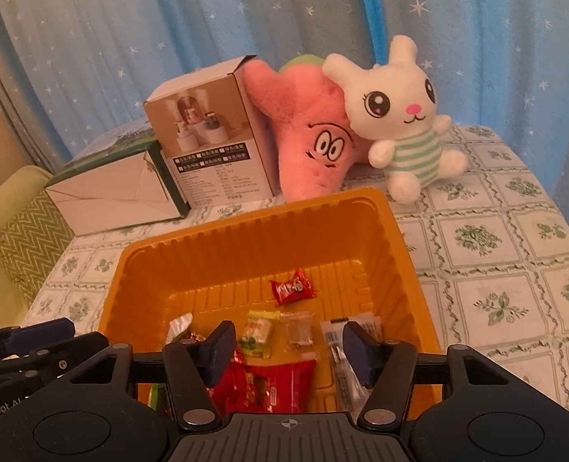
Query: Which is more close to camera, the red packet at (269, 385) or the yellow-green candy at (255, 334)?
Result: The red packet sits closer.
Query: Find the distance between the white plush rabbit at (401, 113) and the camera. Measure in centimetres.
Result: Close to 29.8 centimetres.
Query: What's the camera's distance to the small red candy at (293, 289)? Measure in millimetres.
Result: Depth: 277 millimetres.
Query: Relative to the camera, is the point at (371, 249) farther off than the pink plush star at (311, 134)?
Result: no
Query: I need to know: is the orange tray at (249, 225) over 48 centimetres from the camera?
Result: no
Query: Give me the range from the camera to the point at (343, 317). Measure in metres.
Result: About 0.259 metres from the camera.
